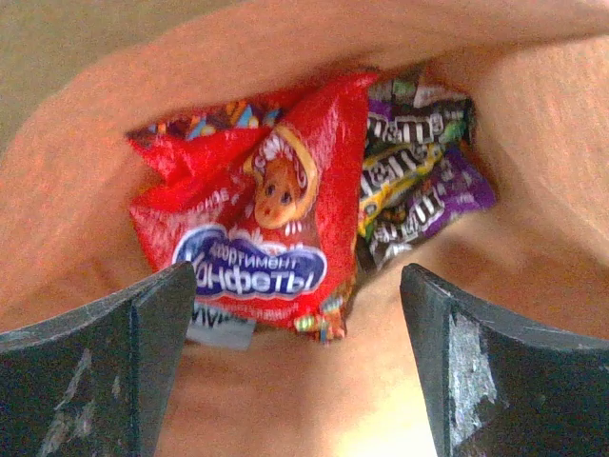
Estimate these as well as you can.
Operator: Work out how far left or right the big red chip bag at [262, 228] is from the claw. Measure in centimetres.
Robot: Left: 2.9 cm.
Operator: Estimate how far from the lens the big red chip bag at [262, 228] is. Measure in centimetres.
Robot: ~24.2 cm.
